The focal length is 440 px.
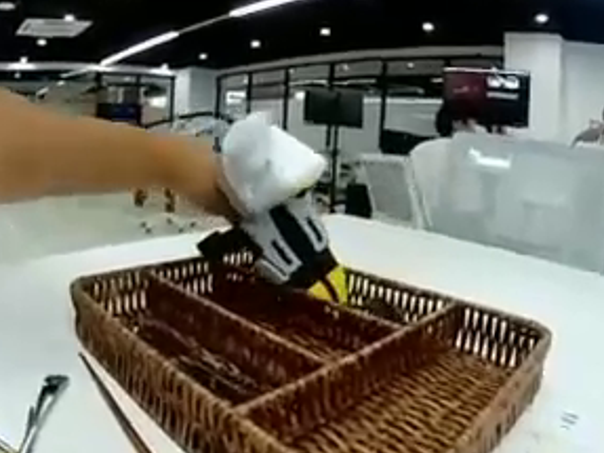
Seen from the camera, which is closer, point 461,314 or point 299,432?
point 299,432

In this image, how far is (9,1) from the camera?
12.530 feet

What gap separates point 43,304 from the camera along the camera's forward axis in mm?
440

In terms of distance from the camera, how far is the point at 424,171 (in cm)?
113.1

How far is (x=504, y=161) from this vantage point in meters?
0.973

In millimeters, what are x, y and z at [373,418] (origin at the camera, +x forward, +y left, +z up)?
(271, -49, -125)

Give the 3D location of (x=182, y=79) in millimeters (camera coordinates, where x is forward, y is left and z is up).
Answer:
(5595, 1566, 2008)

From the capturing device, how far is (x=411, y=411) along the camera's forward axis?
280mm

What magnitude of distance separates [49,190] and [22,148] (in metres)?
0.046

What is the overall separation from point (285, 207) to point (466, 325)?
19.5 cm

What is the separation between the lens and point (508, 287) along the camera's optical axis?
2.031 ft

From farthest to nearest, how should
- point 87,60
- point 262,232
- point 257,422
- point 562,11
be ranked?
point 87,60, point 562,11, point 262,232, point 257,422

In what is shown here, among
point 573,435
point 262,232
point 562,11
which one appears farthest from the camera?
point 562,11

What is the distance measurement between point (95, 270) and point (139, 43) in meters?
5.787

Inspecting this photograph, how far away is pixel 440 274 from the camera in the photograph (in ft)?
2.195

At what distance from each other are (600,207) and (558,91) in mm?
4305

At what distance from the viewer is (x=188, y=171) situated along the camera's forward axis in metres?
0.381

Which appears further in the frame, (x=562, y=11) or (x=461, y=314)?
(x=562, y=11)

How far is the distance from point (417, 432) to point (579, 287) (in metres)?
0.555

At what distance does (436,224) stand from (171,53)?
5520 millimetres

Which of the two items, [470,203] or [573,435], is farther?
[470,203]

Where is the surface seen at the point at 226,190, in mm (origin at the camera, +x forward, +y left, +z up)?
(371, 63, 31)

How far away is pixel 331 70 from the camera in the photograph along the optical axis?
5.656m
